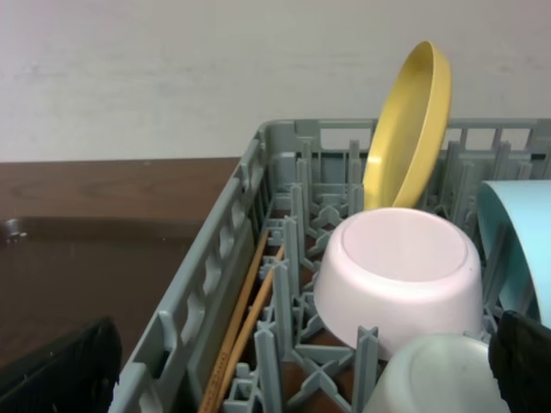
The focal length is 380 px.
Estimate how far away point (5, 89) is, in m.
0.578
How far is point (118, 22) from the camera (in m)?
0.524
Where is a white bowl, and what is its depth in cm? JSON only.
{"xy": [398, 282], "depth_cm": 22.0}
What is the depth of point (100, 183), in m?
0.551
